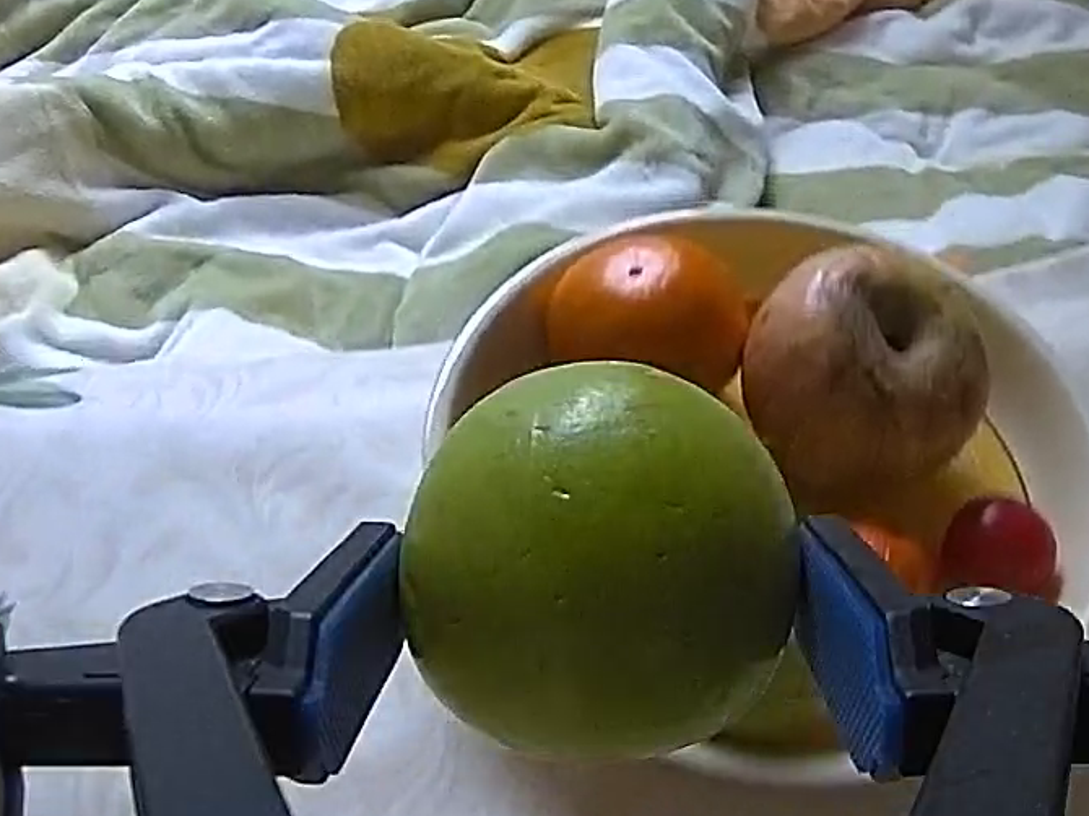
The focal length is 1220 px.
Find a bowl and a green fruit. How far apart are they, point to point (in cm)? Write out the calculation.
Bowl: pixel (1041, 425), depth: about 35.5 cm
Green fruit: pixel (598, 533), depth: about 12.4 cm
Gap across the image: about 13.7 cm
Depth gap = 35.5 - 12.4 = 23.1 cm
Distance = sqrt(gap across the image^2 + depth gap^2) = sqrt(13.7^2 + 23.1^2) = 26.9 cm
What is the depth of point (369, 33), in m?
0.742
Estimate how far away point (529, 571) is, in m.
0.124
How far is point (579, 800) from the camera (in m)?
0.281
